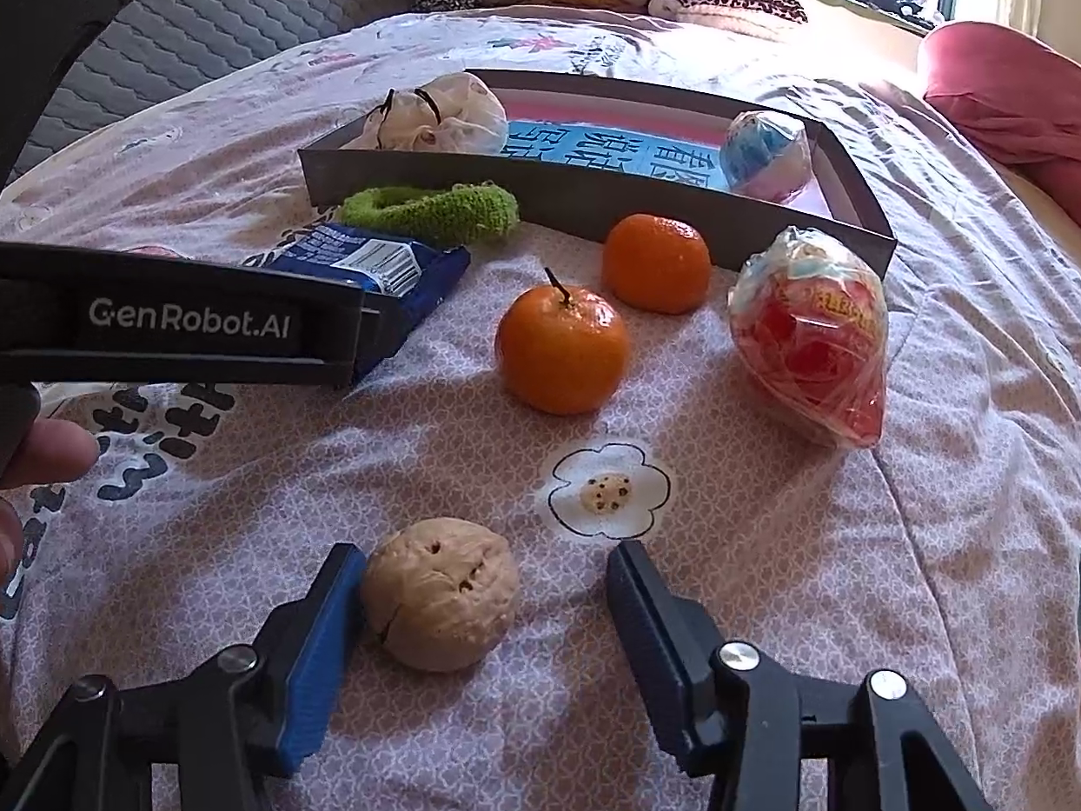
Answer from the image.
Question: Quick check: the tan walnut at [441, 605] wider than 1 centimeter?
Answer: yes

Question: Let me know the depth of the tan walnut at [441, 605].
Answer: Somewhere near 9.7 centimeters.

